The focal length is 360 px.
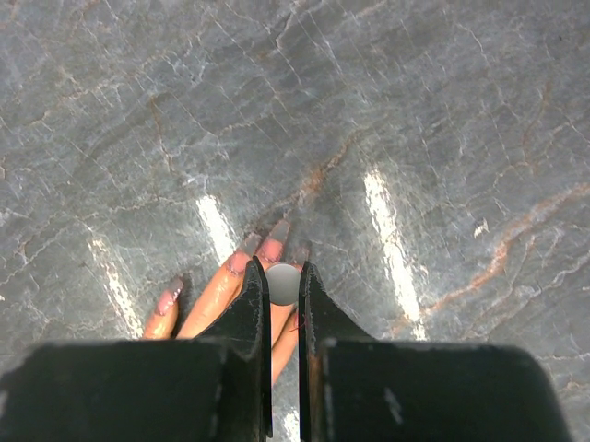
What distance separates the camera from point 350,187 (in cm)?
20.1

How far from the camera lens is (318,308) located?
96 mm

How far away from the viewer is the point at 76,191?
220mm

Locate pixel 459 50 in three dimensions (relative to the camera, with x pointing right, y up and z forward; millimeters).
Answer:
(83, 86, 178)

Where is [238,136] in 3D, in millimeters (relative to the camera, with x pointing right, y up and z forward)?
(-31, 48, 201)

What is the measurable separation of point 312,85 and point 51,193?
0.173 m

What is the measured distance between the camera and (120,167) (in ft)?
0.698

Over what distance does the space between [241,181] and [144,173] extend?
0.192 feet

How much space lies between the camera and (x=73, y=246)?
23.0 centimetres

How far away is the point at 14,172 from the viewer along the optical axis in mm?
221

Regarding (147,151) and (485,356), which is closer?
(485,356)

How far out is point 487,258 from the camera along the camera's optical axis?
202 mm

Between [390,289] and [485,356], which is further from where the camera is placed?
[390,289]

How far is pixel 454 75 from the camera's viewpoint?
18.1 cm

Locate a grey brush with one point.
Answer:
(283,283)

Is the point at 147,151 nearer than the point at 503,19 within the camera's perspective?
No

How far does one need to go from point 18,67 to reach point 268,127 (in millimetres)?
149

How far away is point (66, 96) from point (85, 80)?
0.015 m
